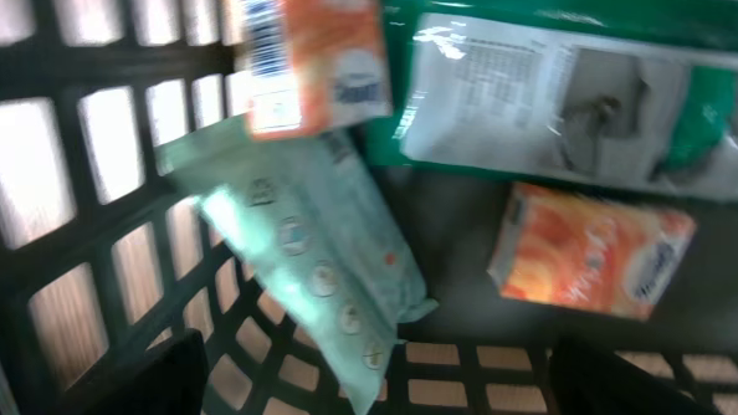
- Give the 3D distance separating the spot at pixel (409, 209) and the spot at pixel (18, 83). Reply in plain English.
- The distance is about 0.15 metres.
- the spot at pixel (409, 209) further from lens than the spot at pixel (18, 83)
- yes
- Give an estimate of the distance between the spot at pixel (0, 194) and the spot at pixel (416, 26). Reply in plain English.
- My estimate is 0.14 metres.
- Need the closer of the spot at pixel (416, 26) and the spot at pixel (599, 357) to the camera. Reply in plain English.
- That would be the spot at pixel (599, 357).
- What is the true 3D distance from the spot at pixel (599, 357) to the spot at pixel (245, 200)? Reply in plain English.
- Looks like 0.10 metres.
